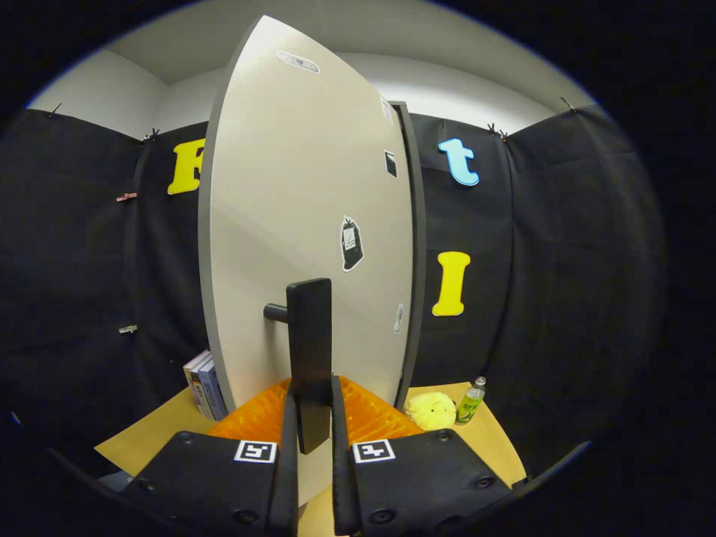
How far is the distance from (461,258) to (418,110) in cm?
81.7

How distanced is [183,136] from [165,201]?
406 millimetres

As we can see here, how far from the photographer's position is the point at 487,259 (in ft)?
3.128

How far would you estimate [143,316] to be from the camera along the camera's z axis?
0.730 meters

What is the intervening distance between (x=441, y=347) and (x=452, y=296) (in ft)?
0.846

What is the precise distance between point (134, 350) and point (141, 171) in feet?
3.303

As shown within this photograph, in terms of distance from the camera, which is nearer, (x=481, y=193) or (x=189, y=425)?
(x=189, y=425)

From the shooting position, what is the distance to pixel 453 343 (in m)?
0.980

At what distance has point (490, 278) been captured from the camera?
3.146ft

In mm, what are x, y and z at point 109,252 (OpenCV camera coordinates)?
(-1062, -101, 644)

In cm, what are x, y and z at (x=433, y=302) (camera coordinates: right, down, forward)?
(31.7, 15.6, 97.2)

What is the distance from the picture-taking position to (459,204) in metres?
0.941

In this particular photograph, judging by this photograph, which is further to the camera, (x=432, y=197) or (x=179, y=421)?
(x=432, y=197)

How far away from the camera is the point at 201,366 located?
49.8 centimetres

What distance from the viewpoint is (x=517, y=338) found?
922 millimetres

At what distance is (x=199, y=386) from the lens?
0.476 m
